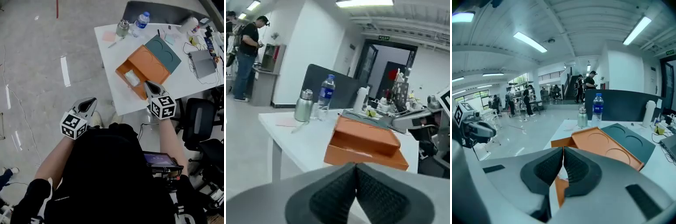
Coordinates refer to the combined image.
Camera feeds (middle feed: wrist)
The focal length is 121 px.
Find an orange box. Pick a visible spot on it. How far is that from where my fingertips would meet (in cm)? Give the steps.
Where the fingertips would meet: pixel (364, 161), depth ≈ 11.0 cm
Orange box: pixel (364, 141), depth ≈ 40.5 cm
Forward = object depth - fingertip depth = 40.5 - 11.0 = 29.5 cm
Right of the fingertips ≈ 2.3 cm
Down from the fingertips ≈ 7.0 cm
Total distance = √(forward² + right² + down²) = √(29.5² + 2.3² + 7.0²) = 30.4 cm
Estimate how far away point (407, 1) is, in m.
1.720
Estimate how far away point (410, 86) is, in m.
3.314
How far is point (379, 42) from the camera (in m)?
3.766
